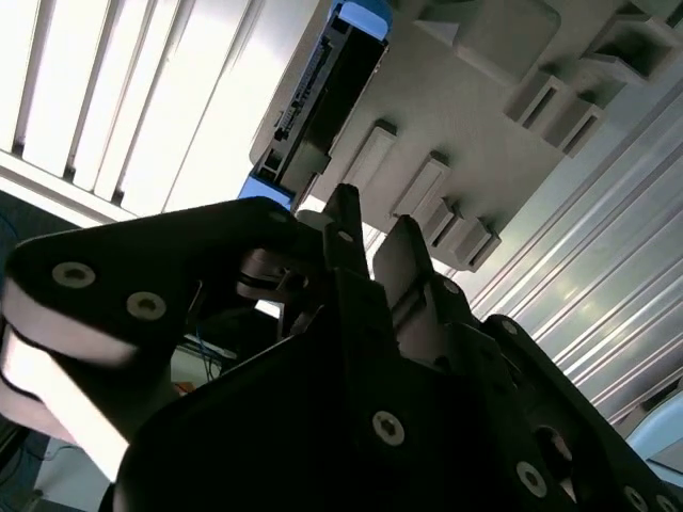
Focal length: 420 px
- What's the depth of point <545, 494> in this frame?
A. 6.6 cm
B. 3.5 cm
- A
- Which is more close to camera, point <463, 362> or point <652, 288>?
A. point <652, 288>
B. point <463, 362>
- B
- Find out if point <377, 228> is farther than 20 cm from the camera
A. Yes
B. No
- A
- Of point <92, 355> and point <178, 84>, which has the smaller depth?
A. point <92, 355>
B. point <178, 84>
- A
